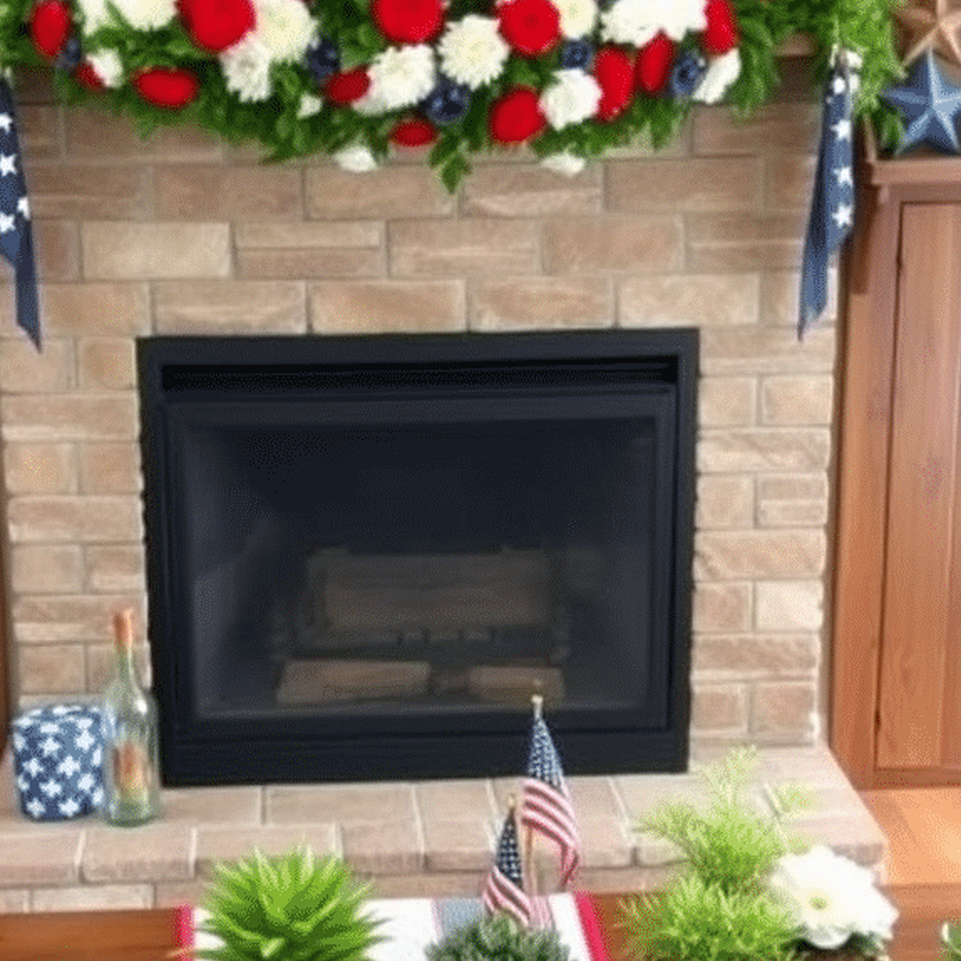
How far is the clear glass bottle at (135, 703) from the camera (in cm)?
348.8
